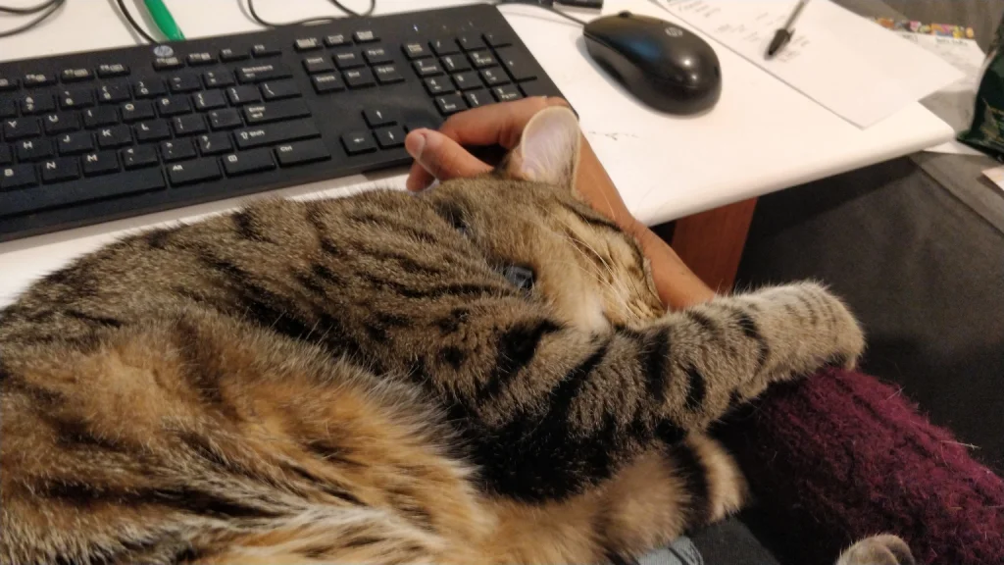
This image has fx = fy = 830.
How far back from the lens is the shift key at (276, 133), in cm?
I'd say 45.5 cm.
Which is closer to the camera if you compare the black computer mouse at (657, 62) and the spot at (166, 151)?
It's the spot at (166, 151).
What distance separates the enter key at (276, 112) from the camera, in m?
Roughly 0.463 m.
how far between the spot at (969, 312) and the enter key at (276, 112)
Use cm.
Around 48.4 cm, point to point.
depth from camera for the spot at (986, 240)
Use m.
Its depth is about 0.577 m.
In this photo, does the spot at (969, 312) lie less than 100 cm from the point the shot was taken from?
Yes.
